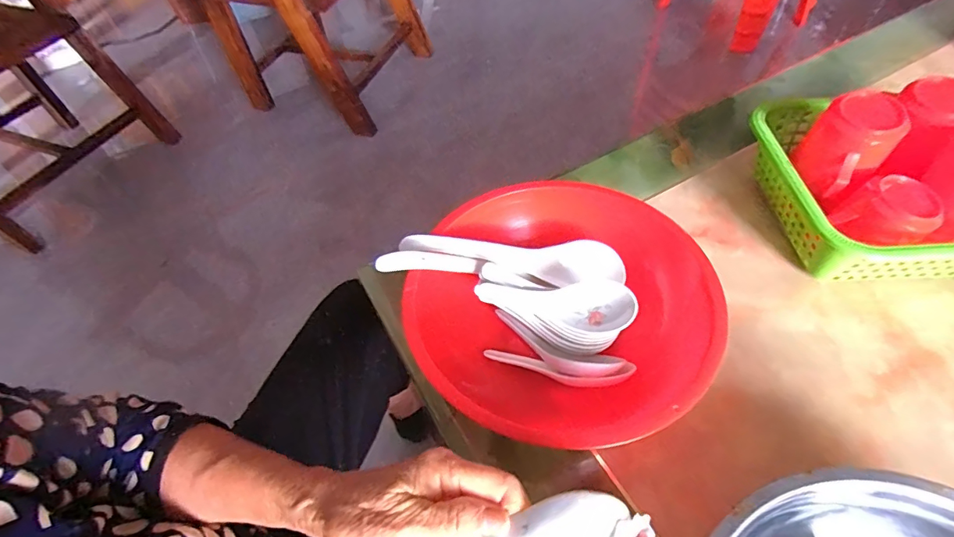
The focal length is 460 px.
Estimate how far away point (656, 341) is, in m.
0.362
